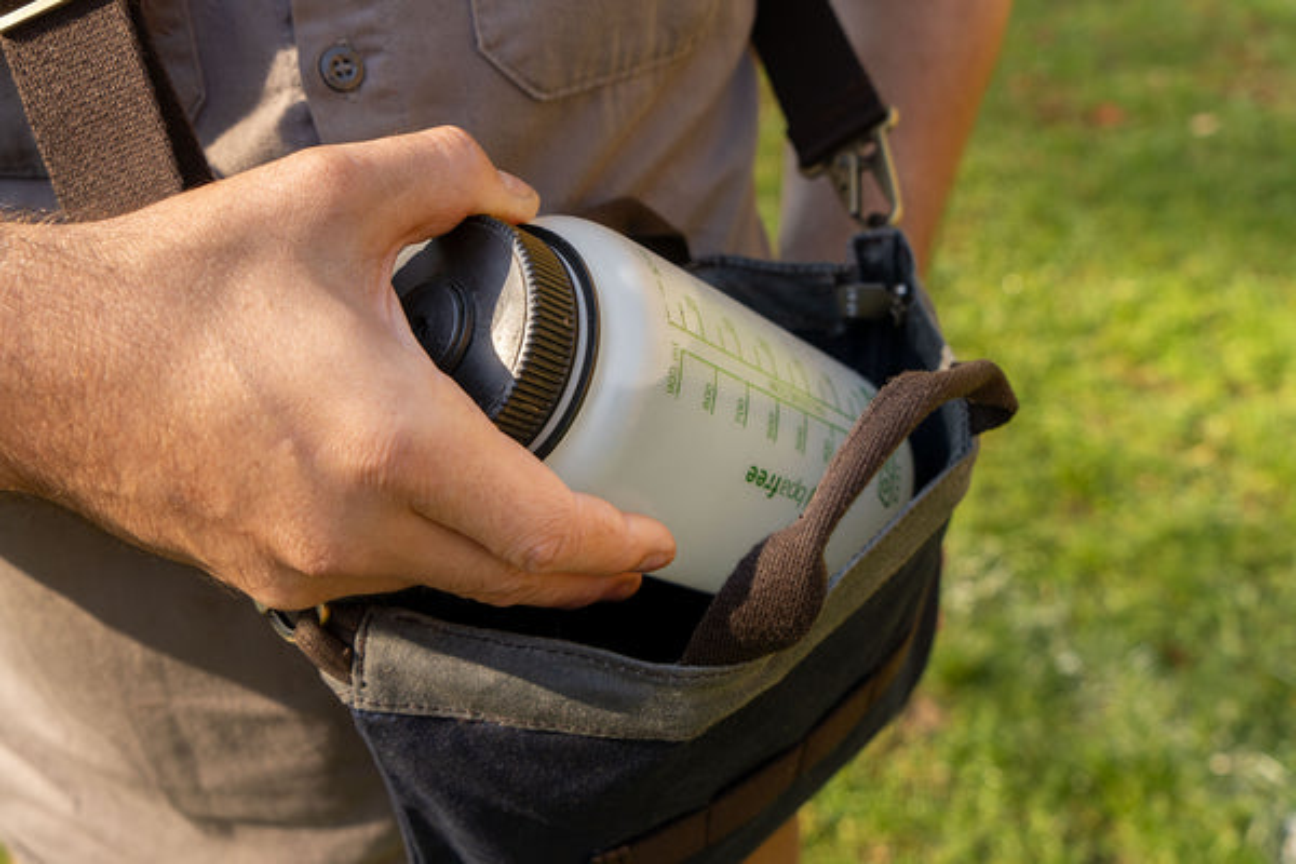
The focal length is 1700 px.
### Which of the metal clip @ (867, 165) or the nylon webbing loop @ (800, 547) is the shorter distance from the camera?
nylon webbing loop

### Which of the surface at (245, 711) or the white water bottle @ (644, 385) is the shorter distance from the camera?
white water bottle @ (644, 385)

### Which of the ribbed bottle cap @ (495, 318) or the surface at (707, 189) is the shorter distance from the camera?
ribbed bottle cap @ (495, 318)

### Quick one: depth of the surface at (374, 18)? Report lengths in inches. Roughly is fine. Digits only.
24

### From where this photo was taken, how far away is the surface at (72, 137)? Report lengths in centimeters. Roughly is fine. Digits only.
56

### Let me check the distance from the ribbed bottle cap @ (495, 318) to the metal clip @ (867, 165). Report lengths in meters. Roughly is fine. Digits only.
0.30

